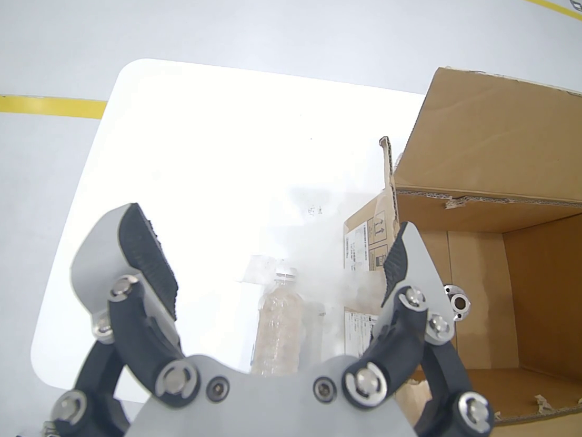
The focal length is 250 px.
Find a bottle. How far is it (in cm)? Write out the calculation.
Position in the image: (279, 326)
Edges: (259, 318), (302, 325)
Apparent size = √((302 - 259)² + (325 - 318)²) = 44 px
Physical size ≈ 6.4 cm
Distance = focal length × physical size / apparent size = 250 × 6.4 / 44 = 36.4 cm
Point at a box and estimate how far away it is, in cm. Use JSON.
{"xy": [506, 174], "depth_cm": 26.3}
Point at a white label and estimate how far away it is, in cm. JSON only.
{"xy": [359, 324], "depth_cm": 34.4}
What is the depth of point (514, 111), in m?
0.219
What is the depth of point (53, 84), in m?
1.178
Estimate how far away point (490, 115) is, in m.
0.223
